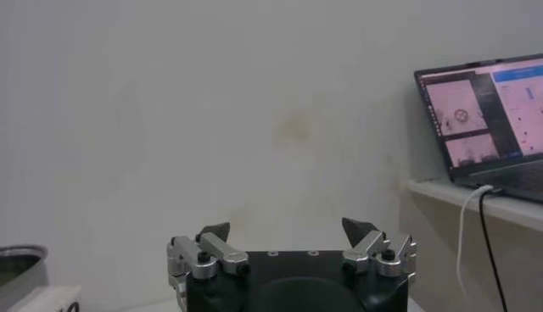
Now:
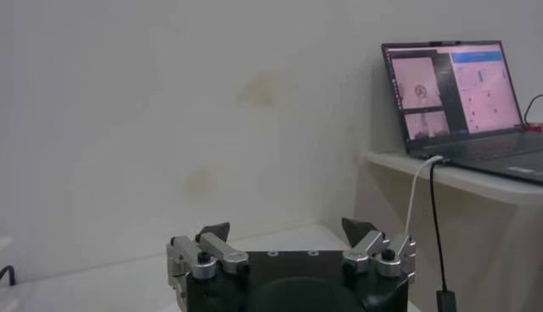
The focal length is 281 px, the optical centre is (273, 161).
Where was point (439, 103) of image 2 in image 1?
[484, 126]
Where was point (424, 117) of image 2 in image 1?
[468, 142]
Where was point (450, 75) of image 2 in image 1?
[494, 96]
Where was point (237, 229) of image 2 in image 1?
hidden
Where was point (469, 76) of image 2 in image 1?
[516, 94]
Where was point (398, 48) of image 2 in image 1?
[432, 74]
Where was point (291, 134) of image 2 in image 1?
[327, 168]
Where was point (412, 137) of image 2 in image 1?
[456, 165]
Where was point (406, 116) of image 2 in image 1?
[447, 142]
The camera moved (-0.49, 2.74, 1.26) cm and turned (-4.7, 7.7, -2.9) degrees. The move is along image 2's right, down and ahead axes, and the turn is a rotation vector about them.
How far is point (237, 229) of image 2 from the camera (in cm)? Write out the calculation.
In image 1: hidden, so can't triangulate
Estimated depth: about 63.5 cm
